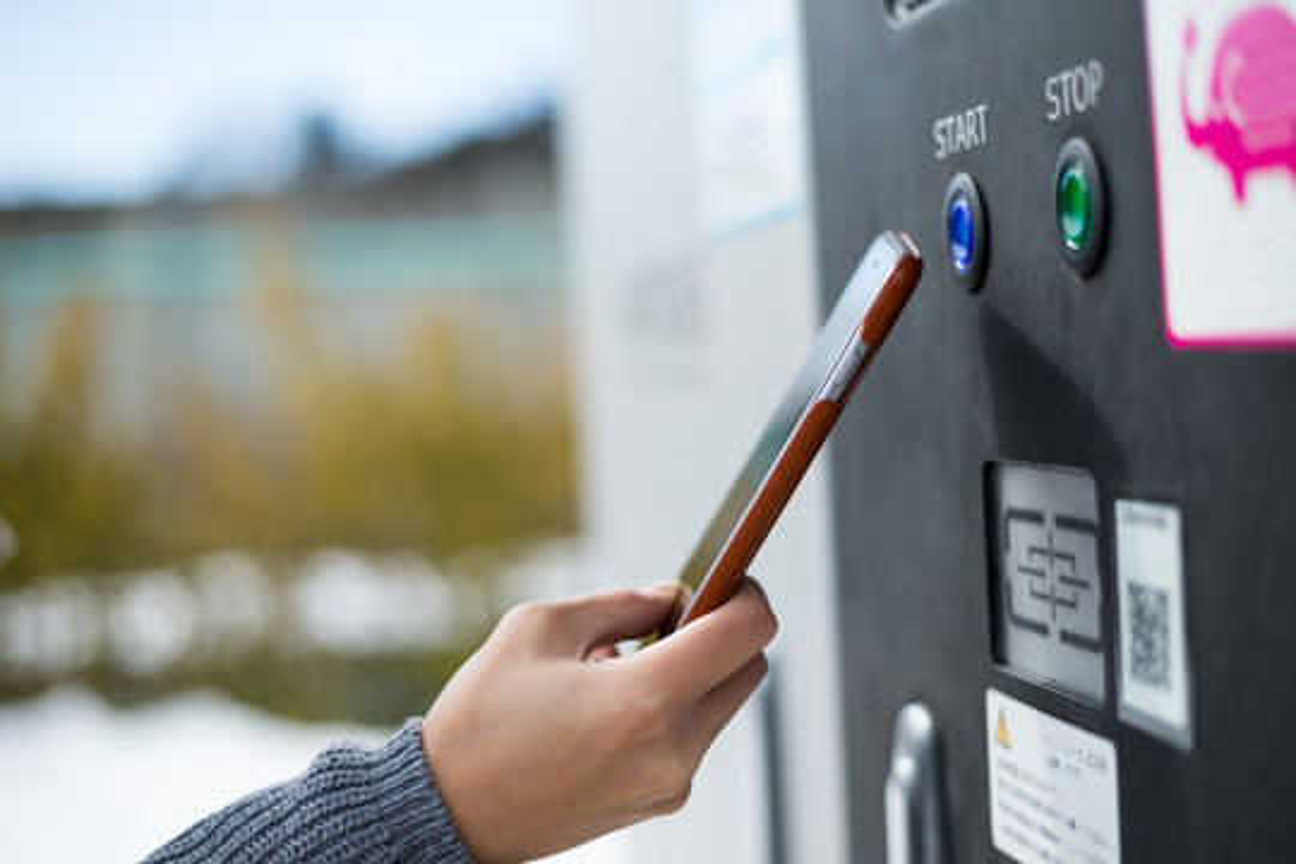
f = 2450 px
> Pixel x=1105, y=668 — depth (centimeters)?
Estimated at 59.6 centimeters.
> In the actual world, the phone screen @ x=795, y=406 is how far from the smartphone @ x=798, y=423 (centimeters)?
That's roughly 3.0 centimeters.
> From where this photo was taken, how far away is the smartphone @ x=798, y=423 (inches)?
24.7 inches or so.
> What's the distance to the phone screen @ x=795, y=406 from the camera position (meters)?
0.658 meters.
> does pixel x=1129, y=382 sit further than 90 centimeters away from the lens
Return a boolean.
false
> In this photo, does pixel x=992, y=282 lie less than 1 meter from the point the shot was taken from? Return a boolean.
true
